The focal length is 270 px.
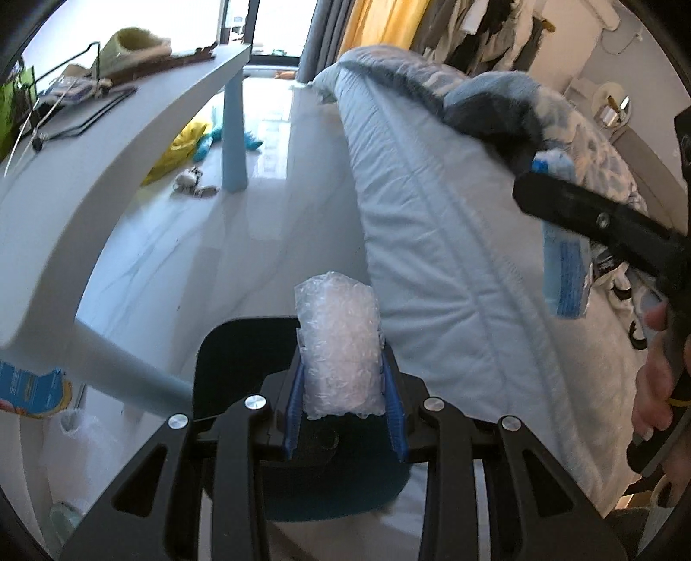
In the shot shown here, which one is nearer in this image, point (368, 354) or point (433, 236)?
point (368, 354)

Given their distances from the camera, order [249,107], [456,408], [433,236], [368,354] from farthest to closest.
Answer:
[249,107] → [433,236] → [368,354] → [456,408]

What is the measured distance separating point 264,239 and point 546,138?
65.4 cm

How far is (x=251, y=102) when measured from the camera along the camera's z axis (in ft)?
3.72

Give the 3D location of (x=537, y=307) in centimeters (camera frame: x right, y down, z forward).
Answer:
(15.9, 1.7, 17.5)

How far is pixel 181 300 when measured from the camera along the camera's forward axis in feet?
1.76

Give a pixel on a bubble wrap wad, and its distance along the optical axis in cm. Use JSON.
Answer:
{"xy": [339, 345], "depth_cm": 10.3}

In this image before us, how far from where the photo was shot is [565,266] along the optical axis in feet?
0.26

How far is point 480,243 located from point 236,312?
50.5cm

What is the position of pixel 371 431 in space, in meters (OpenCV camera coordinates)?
(0.041, 0.211, 0.344)

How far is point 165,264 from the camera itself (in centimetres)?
57.0

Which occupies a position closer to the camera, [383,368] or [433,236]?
[383,368]

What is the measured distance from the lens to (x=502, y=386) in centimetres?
18.1

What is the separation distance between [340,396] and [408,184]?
32.9 centimetres

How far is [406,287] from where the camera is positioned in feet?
1.08

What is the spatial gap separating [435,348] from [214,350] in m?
0.24

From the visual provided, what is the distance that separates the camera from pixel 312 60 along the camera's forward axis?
1.19 metres

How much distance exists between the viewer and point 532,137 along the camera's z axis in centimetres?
22.5
